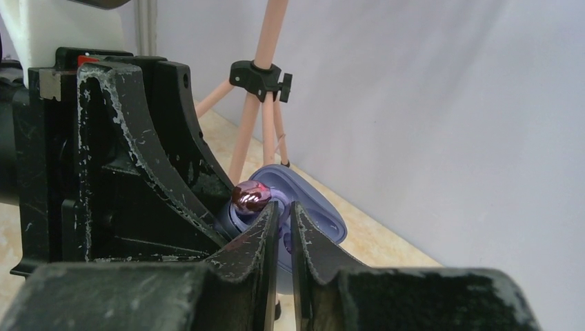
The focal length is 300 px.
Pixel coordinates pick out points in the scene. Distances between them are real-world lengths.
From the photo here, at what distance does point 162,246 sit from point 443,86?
452 millimetres

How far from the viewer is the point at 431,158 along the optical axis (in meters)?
0.507

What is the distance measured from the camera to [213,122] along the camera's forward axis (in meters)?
0.683

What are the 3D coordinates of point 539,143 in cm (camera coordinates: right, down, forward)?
(34.8, -3.5, 41.6)

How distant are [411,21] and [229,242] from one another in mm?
432

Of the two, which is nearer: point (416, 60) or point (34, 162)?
point (34, 162)

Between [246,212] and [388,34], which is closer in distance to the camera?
[246,212]

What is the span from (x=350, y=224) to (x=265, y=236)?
1.690 ft

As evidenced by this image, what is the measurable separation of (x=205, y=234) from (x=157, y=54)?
0.722 meters

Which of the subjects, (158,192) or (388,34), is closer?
(158,192)

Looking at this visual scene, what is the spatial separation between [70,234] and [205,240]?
0.050 meters

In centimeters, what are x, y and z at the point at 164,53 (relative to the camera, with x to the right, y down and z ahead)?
(-30.6, -27.2, 70.6)

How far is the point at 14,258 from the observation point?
379mm

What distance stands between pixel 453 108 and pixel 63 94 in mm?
483

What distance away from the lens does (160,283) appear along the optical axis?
0.032 m

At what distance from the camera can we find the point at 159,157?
11.8cm

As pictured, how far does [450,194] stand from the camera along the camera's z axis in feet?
1.704

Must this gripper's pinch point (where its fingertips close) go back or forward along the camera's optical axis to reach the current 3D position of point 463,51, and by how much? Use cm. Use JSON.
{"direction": "forward", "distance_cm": 26.3}

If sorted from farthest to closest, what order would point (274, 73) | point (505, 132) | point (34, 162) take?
point (505, 132) > point (274, 73) > point (34, 162)

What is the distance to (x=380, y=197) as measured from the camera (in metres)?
0.594

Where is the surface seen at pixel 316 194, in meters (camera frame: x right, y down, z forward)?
(0.013, 0.014, 0.163)

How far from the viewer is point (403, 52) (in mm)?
452

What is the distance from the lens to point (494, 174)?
0.466m

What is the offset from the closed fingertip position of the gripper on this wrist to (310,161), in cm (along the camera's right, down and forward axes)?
(4.2, -3.4, 49.0)

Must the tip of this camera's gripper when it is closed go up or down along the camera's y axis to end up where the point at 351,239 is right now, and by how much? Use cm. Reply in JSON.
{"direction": "down", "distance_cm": 11.7}

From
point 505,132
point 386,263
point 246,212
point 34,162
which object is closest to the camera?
point 34,162

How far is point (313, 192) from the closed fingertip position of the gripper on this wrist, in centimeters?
2.1
